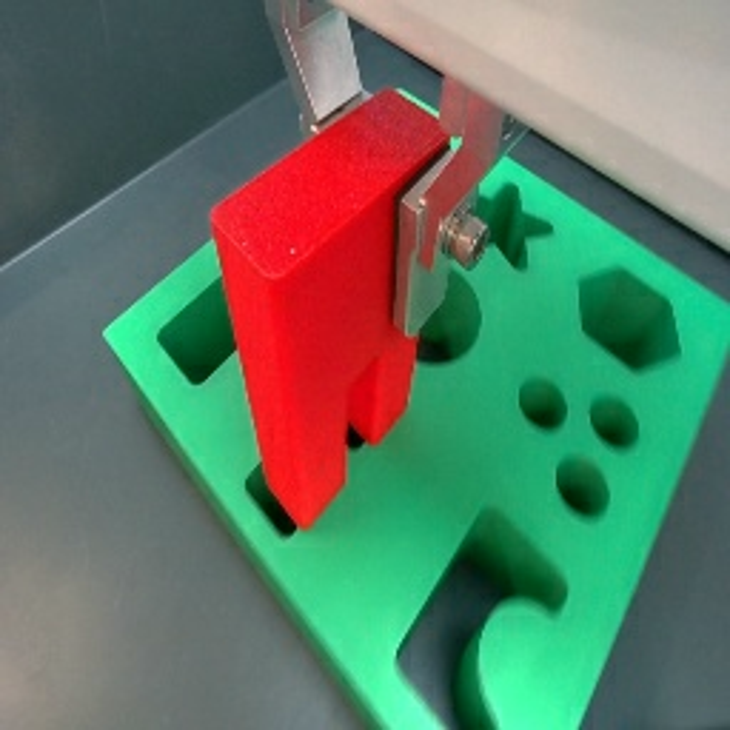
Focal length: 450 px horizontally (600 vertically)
Operator: Which is nearer in depth, point (218, 440) or point (124, 437)?
Robot: point (218, 440)
Operator: depth from camera for point (49, 417)
Robot: 0.249 meters
Operator: Looking at this photo, what's the depth of point (61, 52)?
Robot: 0.276 meters
Operator: What's the straight distance from point (198, 297) over to point (61, 52)?
Robot: 0.167 meters
